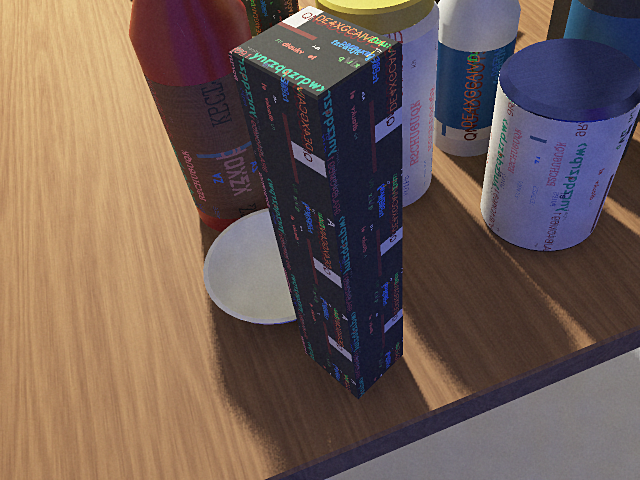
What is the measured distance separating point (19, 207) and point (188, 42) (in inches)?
9.45

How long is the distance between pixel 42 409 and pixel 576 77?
349 mm

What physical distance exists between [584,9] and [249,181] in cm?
22.7

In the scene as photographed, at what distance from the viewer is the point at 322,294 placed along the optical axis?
0.844 ft

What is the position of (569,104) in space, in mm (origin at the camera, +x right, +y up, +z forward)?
(125, 68, 287)

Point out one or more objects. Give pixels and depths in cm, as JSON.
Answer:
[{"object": "box", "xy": [332, 182], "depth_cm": 19.2}]

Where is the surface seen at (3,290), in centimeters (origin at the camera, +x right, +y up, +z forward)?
(-21.8, -3.5, 39.5)

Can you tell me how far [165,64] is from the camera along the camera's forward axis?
0.30m

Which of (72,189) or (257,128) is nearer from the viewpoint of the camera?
(257,128)

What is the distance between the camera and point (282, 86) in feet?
0.58

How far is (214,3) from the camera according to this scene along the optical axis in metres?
0.30

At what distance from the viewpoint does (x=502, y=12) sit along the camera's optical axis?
351 millimetres

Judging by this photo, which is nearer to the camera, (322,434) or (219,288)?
(322,434)

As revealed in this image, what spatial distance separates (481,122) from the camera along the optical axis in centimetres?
40.7

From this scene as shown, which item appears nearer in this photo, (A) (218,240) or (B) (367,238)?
(B) (367,238)

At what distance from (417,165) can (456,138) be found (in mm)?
65

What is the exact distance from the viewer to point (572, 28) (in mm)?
353

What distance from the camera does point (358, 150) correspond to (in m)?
0.19
